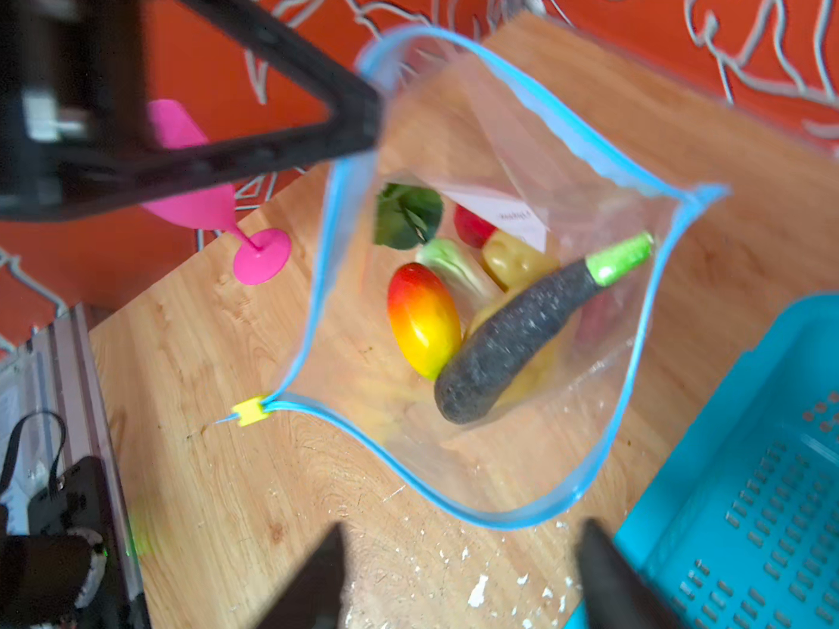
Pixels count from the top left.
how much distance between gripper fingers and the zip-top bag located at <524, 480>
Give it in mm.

240 mm

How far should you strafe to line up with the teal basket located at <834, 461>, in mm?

259 mm to the right

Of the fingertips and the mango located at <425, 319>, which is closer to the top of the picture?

The mango located at <425, 319>

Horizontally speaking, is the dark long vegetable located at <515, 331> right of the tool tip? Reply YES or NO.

YES

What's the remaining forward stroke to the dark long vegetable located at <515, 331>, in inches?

4.3 in

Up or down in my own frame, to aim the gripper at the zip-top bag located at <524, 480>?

Down

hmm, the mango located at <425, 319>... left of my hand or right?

Left

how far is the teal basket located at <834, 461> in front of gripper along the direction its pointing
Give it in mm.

139 mm

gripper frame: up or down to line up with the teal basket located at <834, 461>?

Down

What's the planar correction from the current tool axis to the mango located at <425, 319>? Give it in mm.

24 mm to the left / 39 mm down

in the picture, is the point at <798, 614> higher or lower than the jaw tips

Lower

